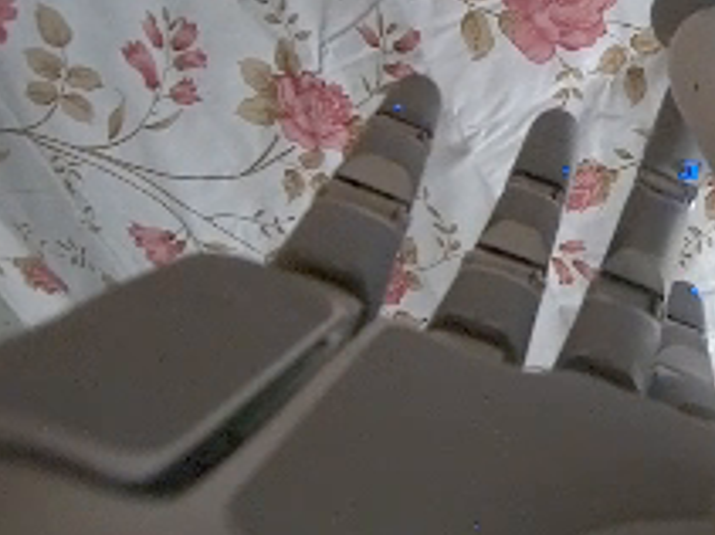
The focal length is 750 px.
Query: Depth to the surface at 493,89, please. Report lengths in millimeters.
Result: 513
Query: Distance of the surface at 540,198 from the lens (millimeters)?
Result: 164
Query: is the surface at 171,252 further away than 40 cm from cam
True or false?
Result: true
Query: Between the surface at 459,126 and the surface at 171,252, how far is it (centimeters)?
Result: 24
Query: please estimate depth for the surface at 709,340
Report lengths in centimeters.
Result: 53
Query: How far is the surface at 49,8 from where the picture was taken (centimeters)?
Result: 59
